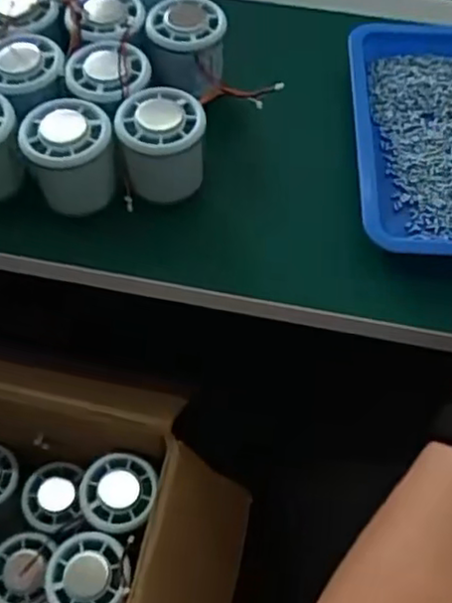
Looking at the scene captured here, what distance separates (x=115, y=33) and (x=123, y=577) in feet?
1.241

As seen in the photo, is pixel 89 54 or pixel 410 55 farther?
pixel 410 55

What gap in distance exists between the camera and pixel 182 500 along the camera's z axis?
46.3 centimetres

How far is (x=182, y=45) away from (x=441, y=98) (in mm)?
200

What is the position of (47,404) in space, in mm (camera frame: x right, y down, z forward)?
(-128, 74, 487)

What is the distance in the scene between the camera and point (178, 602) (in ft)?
1.403

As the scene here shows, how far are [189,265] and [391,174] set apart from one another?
158 millimetres

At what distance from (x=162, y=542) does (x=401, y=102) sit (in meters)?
0.358

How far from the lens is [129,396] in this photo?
511mm

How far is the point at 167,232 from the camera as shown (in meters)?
0.476

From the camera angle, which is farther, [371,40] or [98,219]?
[371,40]

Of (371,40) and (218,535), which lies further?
(371,40)

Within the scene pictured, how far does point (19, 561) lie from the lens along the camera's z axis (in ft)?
1.736

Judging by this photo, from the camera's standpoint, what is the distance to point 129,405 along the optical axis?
1.608ft

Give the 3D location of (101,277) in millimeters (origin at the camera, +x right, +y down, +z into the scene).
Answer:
(-82, -16, 447)

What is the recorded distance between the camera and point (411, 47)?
1.732 ft

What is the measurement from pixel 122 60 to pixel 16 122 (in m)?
0.085

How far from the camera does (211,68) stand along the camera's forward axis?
18.99 inches

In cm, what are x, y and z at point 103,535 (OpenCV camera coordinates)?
(-8.6, 16.4, 48.1)

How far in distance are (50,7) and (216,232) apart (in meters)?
0.206

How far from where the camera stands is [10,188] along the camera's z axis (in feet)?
1.521
